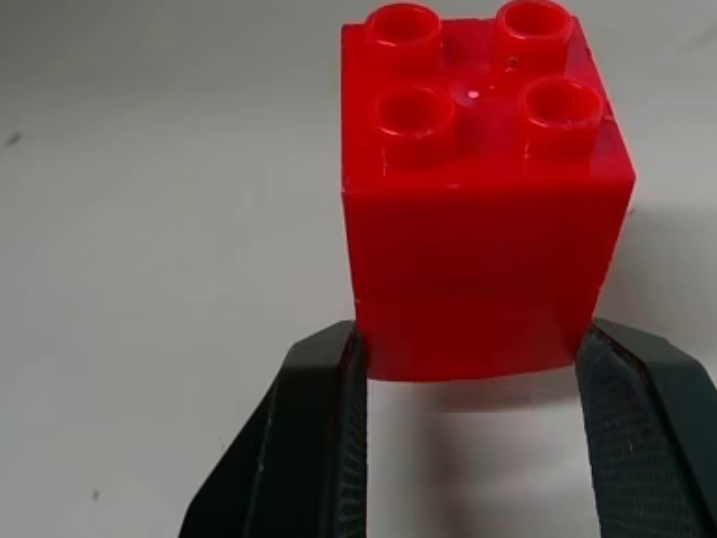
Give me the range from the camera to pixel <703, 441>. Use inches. Approx. 2.6 inches.
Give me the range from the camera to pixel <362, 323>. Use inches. Approx. 3.6 inches.
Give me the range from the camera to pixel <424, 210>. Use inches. Approx. 3.1 inches.
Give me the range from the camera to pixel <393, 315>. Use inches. Approx. 3.6 inches.
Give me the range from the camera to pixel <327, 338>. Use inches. Approx. 3.6 inches.
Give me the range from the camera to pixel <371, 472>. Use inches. Approx. 4.2 inches.
